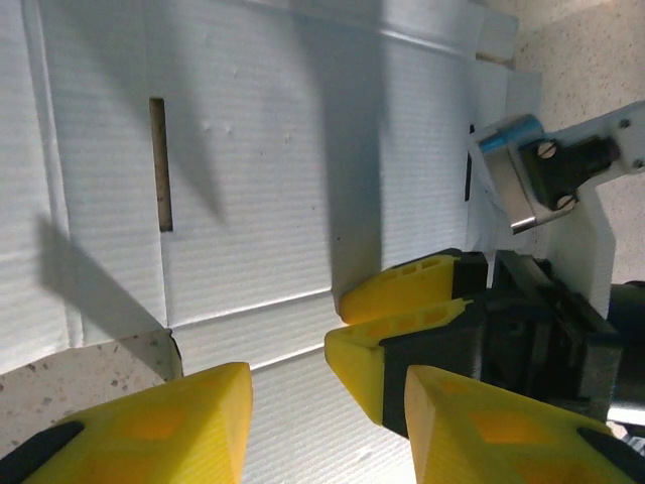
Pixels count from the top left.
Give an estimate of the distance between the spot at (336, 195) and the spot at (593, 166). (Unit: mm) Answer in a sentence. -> The real-world distance between the spot at (336, 195) and the spot at (593, 166) is approximately 110 mm.
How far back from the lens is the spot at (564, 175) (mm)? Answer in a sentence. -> As far as I can tell, the spot at (564, 175) is 139 mm from the camera.
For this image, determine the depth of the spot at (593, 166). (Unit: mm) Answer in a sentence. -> The image puts the spot at (593, 166) at a depth of 136 mm.
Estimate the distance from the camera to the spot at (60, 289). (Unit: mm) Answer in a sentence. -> The z-distance from the camera to the spot at (60, 289) is 137 mm.
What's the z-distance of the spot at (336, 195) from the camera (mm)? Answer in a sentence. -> Looking through the camera, the spot at (336, 195) is about 202 mm away.
